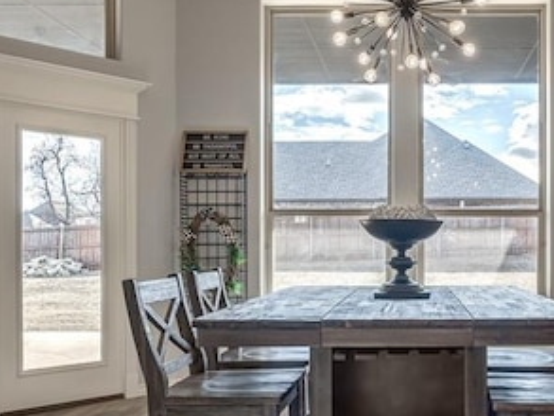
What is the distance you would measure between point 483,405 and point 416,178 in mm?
3061

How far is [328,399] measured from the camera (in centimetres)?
212

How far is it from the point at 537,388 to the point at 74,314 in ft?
11.4

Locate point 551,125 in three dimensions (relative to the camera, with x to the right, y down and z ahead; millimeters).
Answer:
(2037, -624, 4639)

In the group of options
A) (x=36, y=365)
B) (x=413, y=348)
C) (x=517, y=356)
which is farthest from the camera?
(x=36, y=365)

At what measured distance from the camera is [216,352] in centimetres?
283

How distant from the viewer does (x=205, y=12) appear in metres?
5.25

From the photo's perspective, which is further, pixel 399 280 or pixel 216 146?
pixel 216 146

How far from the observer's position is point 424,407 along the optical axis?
234cm

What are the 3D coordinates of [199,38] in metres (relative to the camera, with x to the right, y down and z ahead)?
(-0.54, -1.26, 5.24)

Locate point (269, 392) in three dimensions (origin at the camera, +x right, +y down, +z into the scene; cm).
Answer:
(-2, 62, 220)

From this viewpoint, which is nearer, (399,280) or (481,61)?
(399,280)

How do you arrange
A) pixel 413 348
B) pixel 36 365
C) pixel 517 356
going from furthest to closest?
pixel 36 365 > pixel 517 356 > pixel 413 348

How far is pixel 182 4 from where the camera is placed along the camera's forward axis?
208 inches

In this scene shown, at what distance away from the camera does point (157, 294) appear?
2.53 metres

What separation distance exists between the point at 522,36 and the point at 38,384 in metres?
4.24

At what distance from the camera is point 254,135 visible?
5.11 meters

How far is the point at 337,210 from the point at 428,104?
1070 mm

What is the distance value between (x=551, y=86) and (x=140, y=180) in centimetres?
310

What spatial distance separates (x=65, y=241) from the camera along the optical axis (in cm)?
476

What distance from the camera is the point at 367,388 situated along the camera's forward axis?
2.37m

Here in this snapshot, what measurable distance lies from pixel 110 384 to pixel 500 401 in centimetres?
354
